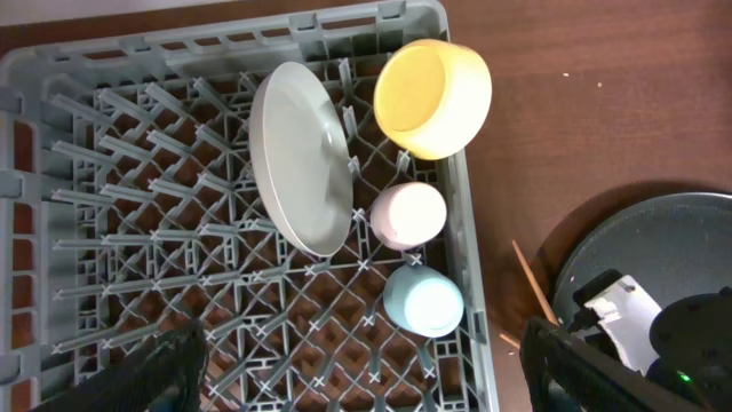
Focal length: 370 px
Input: Give your best guess for how wide the yellow bowl is.
Output: About 11.3 centimetres across.
Input: What distance is the yellow bowl from the camera at?
Output: The yellow bowl sits about 33.2 centimetres away.
Input: What's the camera's distance to the cup near [423, 298]?
Output: Maybe 34.7 centimetres.
